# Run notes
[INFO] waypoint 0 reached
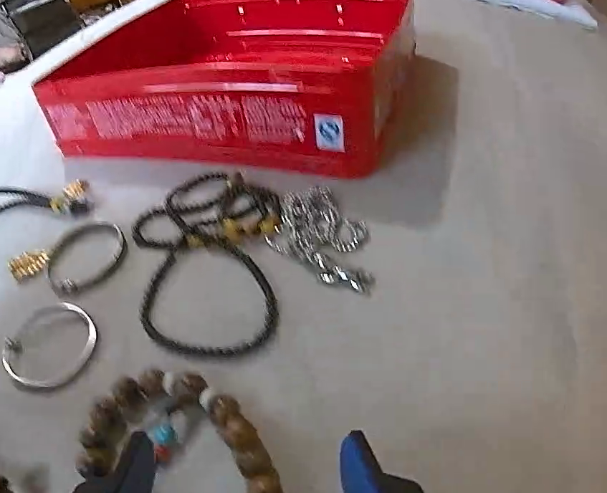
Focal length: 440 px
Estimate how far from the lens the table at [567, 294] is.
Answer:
It's 18.0 centimeters away.
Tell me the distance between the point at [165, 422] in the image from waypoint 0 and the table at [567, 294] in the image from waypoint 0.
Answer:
Looks like 18.5 centimeters.
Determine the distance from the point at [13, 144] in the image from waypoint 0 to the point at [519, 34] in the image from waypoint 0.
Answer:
59.0 centimeters
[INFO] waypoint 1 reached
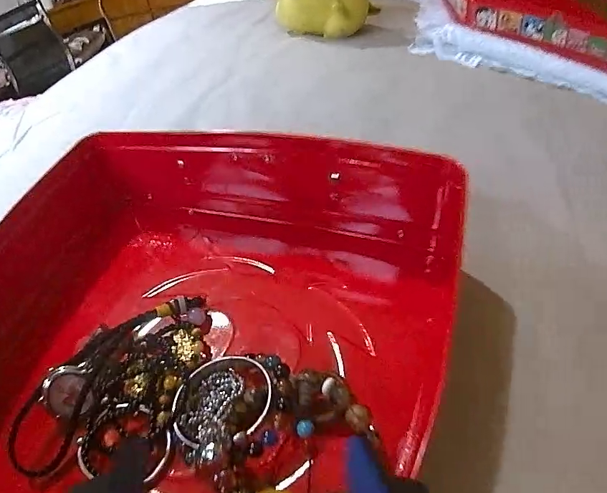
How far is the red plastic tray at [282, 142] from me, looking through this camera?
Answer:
The red plastic tray at [282, 142] sits about 24.4 centimeters away.
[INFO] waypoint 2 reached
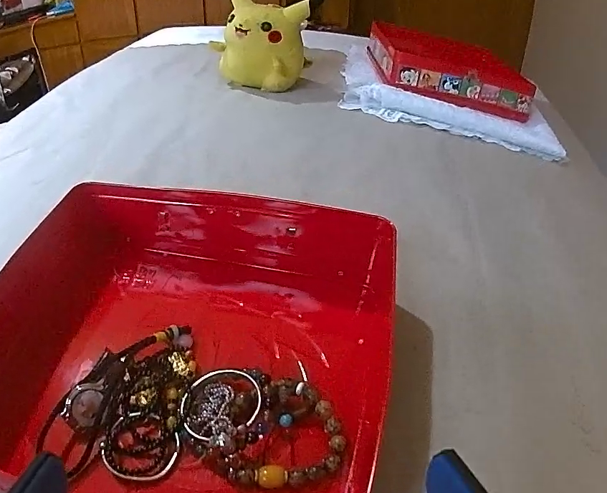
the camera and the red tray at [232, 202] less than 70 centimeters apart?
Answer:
yes
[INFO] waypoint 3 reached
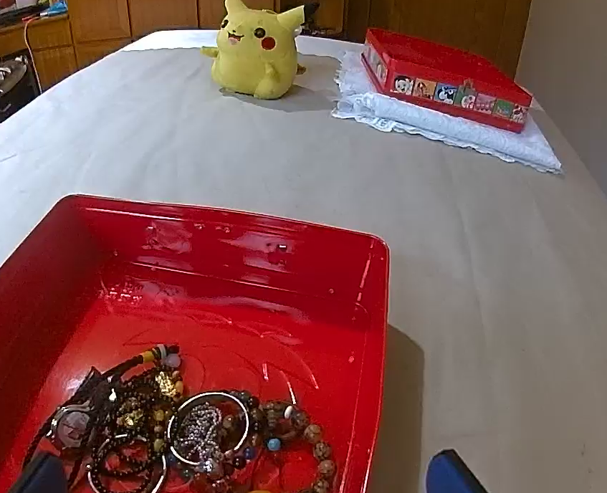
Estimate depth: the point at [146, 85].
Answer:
That's 68.8 centimeters.
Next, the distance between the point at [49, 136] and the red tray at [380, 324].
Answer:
About 53.7 centimeters, straight-line.
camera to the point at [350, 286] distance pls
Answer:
It's roughly 31.6 centimeters from the lens.
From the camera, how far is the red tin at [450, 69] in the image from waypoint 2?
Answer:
Somewhere near 60.6 centimeters.
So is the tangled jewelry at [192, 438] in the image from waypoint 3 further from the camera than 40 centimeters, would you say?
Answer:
no
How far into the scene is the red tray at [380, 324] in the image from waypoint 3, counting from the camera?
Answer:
Somewhere near 24.9 centimeters.
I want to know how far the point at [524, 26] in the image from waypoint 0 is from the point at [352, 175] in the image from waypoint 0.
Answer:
About 47.9 centimeters apart.
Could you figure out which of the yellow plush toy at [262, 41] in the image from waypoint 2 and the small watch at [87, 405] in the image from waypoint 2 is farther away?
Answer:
The yellow plush toy is the more distant one.
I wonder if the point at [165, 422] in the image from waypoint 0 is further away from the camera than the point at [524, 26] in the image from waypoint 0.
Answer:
no
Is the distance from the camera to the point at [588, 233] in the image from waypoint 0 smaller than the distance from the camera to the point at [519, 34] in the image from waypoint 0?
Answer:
yes
